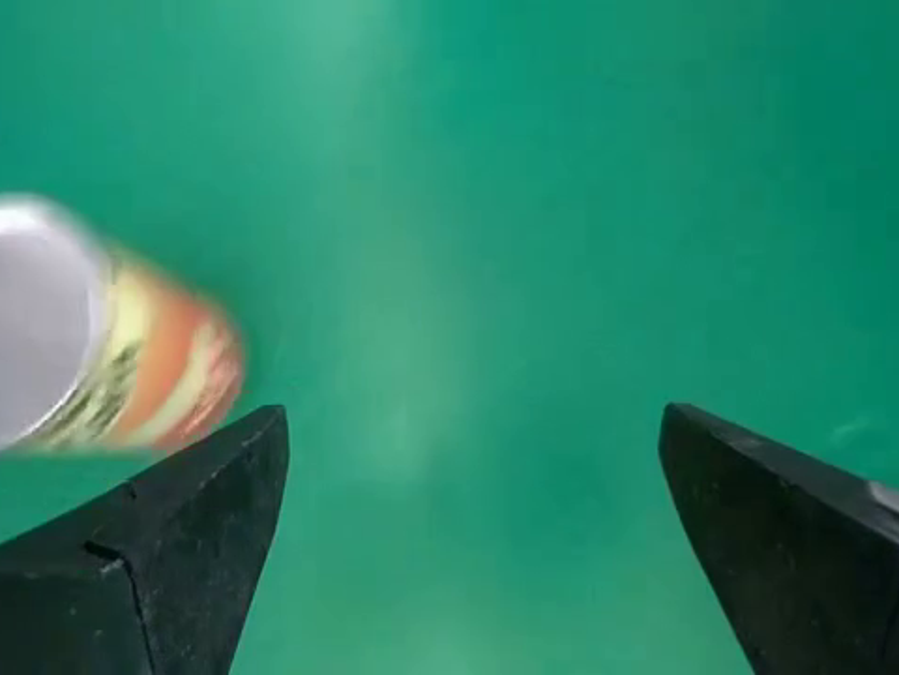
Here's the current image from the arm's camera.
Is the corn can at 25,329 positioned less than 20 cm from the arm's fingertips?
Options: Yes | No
Yes
